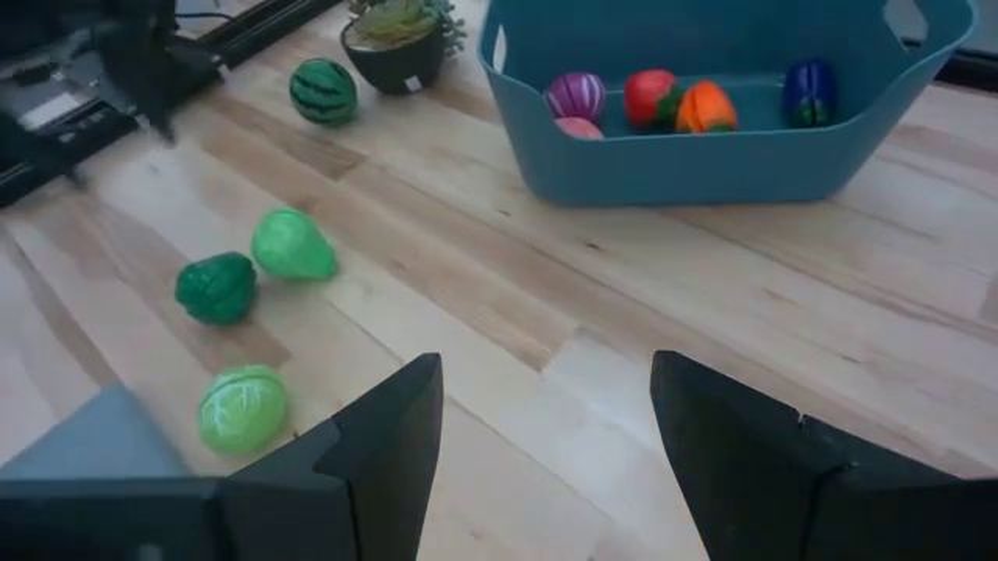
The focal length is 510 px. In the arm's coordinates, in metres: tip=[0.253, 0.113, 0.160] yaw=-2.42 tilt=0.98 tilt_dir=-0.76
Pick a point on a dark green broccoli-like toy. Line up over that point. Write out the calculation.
Dark green broccoli-like toy: at (215, 281)
Where the gripper would land: (564, 524)
Error right in the picture ≈ -0.229 m
Error up in the picture ≈ 0.153 m
Picture right, in the arm's axes = (cos(yaw), sin(yaw)) = (cos(-2.42), sin(-2.42)) = (-0.751, -0.661)
Picture up, in the arm's axes = (-sin(yaw), cos(yaw)) = (0.661, -0.751)
Move = error right × picture right + error up × picture up = -0.229 × (-0.751, -0.661) + 0.153 × (0.661, -0.751) = (0.273, 0.036) m
New position = tip + move = (0.253, 0.113) + (0.273, 0.036) = (0.526, 0.149) m
Distance to move = √(0.273² + 0.036²) = 0.275 m
Lined up before moving (within 0.02 m)? 0.275 ≥ 0.02, so no
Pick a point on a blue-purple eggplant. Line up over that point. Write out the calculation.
Blue-purple eggplant: at (808, 84)
Where the gripper would land: (564, 524)
Error right in the picture ≈ 0.211 m
Error up in the picture ≈ 0.306 m
Picture right, in the arm's axes = (cos(yaw), sin(yaw)) = (cos(-2.42), sin(-2.42)) = (-0.751, -0.661)
Picture up, in the arm's axes = (-sin(yaw), cos(yaw)) = (0.661, -0.751)
Move = error right × picture right + error up × picture up = 0.211 × (-0.751, -0.661) + 0.306 × (0.661, -0.751) = (0.044, -0.369) m
New position = tip + move = (0.253, 0.113) + (0.044, -0.369) = (0.297, -0.256) m
Distance to move = √(0.044² + (-0.369)²) = 0.372 m
Lined up before moving (within 0.02 m)? 0.372 ≥ 0.02, so no
